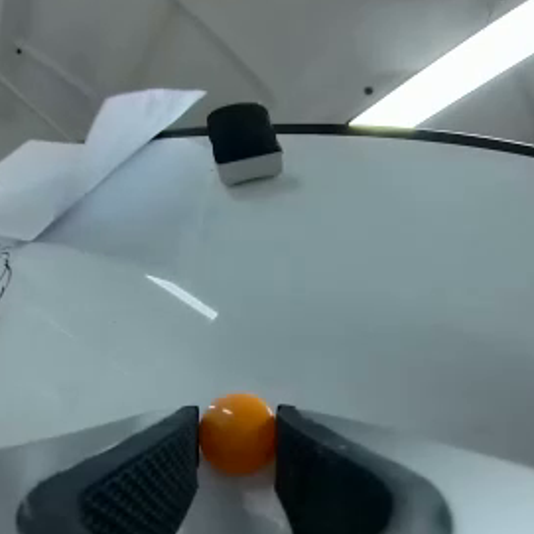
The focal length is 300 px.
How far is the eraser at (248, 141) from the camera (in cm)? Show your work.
Real span ≈ 5.3 cm
Edge pixels: (211, 150), (276, 135)
Apparent span = √((276 - 211)² + (150 - 135)²) = 67 px
Depth = focal length × real span / apparent span = 300 × 5.3 / 67 = 23.7 cm
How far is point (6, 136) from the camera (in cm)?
271.4
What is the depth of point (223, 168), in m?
0.225
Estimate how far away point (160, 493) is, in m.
0.072
